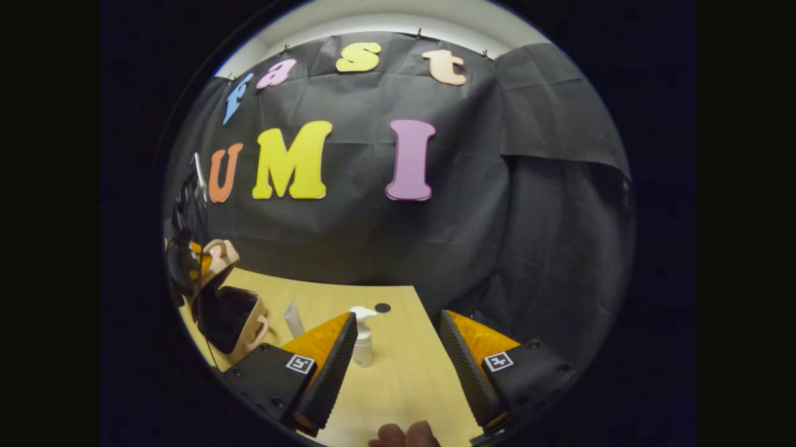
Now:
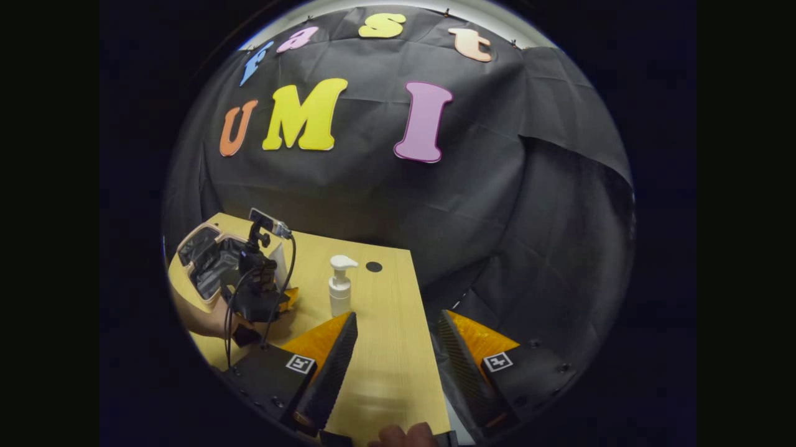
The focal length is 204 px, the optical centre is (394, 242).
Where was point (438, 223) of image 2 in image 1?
[437, 256]
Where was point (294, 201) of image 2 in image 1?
[292, 250]
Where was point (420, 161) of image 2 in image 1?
[412, 200]
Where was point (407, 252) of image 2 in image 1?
[410, 288]
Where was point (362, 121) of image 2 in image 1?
[351, 166]
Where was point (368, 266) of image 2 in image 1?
[377, 307]
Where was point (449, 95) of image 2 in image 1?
[432, 129]
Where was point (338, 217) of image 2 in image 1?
[339, 263]
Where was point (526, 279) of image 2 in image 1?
[530, 293]
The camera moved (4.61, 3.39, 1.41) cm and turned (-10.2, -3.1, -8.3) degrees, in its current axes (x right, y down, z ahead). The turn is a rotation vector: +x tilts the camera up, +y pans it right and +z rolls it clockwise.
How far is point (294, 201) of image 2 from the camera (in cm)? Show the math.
In image 1: (292, 250)
Lens distortion: too large to triangulate
Estimated depth ≈ 74.0 cm
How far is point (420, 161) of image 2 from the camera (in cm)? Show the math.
In image 1: (412, 200)
Lens distortion: too large to triangulate
Estimated depth ≈ 66.6 cm
